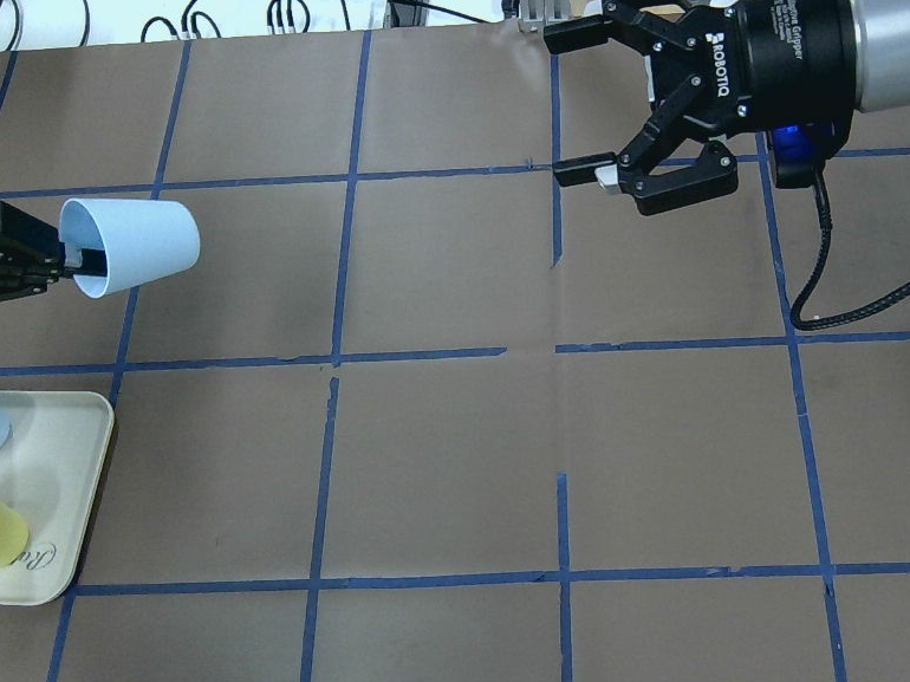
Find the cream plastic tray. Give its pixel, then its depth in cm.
(49, 465), 86.1 cm
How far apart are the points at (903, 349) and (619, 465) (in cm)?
32.4
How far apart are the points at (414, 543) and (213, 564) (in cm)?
19.7
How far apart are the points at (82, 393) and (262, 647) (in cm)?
34.8
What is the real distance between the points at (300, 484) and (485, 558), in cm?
20.5
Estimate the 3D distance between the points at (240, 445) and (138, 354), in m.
0.165
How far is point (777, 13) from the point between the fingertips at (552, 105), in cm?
13.8
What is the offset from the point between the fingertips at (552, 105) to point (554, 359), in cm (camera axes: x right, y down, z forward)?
0.7, 15.4, 37.3
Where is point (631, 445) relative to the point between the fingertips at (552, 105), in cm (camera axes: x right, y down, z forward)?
8.4, 24.0, 33.0
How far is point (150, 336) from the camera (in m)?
0.920
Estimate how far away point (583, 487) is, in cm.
81.8
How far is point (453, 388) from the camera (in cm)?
87.0
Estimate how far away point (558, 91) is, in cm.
103.0
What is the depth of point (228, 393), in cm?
88.5
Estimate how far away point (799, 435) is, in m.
0.831
